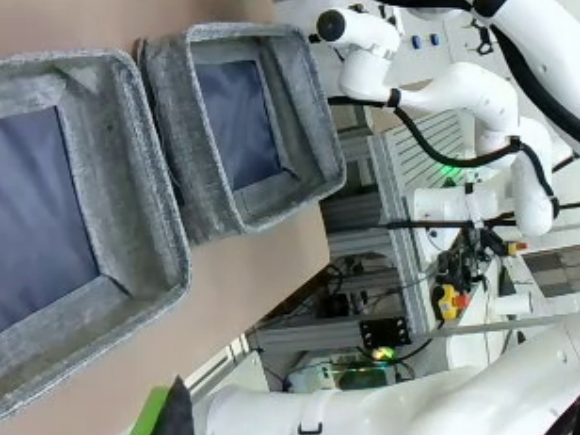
closer to camera: the spot at pixel (530, 48) or the spot at pixel (411, 181)?
Answer: Of the spot at pixel (530, 48) and the spot at pixel (411, 181), the camera is closer to the spot at pixel (530, 48).
Would the spot at pixel (36, 298) be farther from the viewpoint than the spot at pixel (501, 296)? True or false?
Answer: False.
the depth at the spot at pixel (345, 251)?
Answer: Seen from the camera, the spot at pixel (345, 251) lies at a depth of 2.01 m.
the depth at the spot at pixel (155, 164)?
Answer: The spot at pixel (155, 164) lies at roughly 0.59 m from the camera.
Depth to the spot at pixel (351, 228), please.
Answer: In camera coordinates, the spot at pixel (351, 228) has a depth of 2.01 m.
